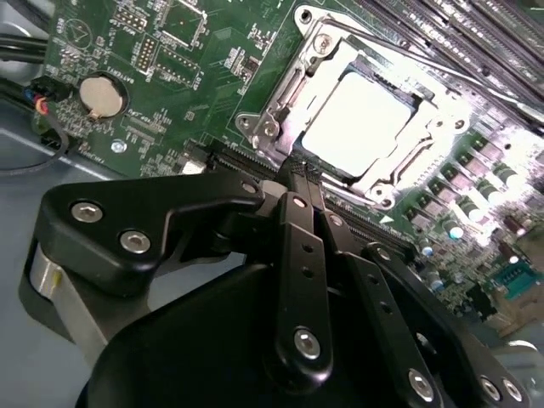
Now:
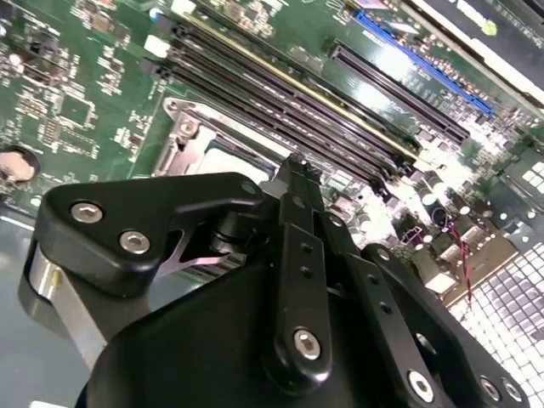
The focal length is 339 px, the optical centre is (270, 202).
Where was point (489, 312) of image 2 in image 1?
out of view
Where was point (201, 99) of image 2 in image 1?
[341, 9]
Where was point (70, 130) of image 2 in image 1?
[172, 50]
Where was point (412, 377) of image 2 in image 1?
on the gripper
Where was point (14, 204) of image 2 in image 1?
[88, 150]
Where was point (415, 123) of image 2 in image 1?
out of view
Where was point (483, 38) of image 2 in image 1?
out of view
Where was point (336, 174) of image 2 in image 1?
[485, 115]
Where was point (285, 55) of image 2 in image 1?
out of view
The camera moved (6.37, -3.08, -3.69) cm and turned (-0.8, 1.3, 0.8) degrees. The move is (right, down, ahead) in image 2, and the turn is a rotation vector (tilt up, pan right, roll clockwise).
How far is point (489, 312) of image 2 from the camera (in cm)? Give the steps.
Same point in image 1: out of view, so can't triangulate
Estimated depth ~ 22.2 cm
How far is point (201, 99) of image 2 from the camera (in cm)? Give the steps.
Same point in image 1: (341, 9)
Lens distortion: small
Without the rotation = (341, 9) rotated by (0.8, -1.3, -0.8) degrees = (331, 3)
Disparity in x = 331 - 201 = 130 px
Pixels from centre = 331 - 270 = 61 px
Depth = (focal length * move right - pixels from centre * move ahead) / disparity = (339 * 6.37 - 61 * (-3.69)) / 130 = (2159.43 - (-225.09)) / 130 = 2384.52 / 130 = 18.3 cm
